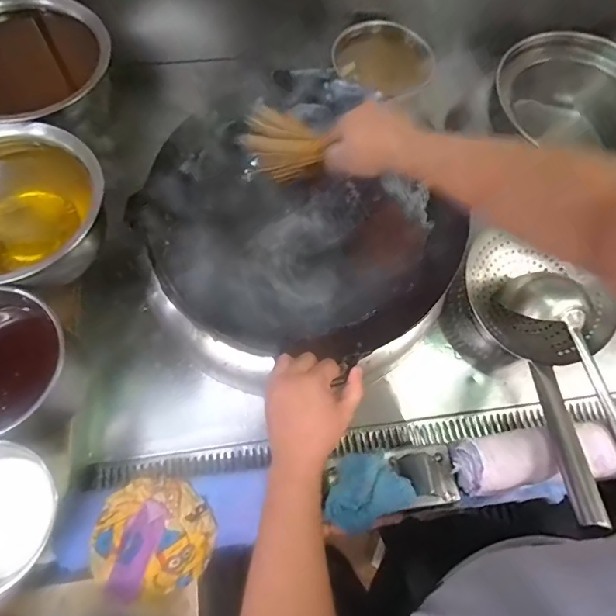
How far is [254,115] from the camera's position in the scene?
68.3 cm

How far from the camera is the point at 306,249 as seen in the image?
2.215ft

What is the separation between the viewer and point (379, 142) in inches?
19.47

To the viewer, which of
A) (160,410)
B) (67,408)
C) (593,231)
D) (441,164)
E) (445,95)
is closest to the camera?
(593,231)

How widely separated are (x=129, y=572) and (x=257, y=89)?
726 mm

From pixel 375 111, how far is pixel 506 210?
0.20 m

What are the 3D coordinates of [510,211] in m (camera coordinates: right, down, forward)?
(0.178, -0.085, 0.378)

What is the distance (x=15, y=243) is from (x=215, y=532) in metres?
0.53

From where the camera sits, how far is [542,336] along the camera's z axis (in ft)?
2.38

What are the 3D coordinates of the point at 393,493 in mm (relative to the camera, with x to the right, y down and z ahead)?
(110, 238, 552)

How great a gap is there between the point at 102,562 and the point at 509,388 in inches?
26.36

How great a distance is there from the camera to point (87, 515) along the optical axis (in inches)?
24.25

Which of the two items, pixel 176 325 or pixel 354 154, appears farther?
pixel 176 325

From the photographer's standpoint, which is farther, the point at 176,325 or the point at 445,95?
the point at 445,95

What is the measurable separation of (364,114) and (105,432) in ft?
1.96

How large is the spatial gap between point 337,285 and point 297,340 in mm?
115

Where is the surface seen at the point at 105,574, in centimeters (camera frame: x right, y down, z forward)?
(-25.8, 34.0, 55.0)

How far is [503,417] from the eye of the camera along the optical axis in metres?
0.71

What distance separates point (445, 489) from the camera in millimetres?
593

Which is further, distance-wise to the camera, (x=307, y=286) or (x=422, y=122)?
(x=422, y=122)

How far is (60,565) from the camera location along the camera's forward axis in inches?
22.45

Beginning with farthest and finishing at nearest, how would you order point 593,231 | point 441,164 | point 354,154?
point 354,154
point 441,164
point 593,231

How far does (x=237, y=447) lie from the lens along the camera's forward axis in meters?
0.68
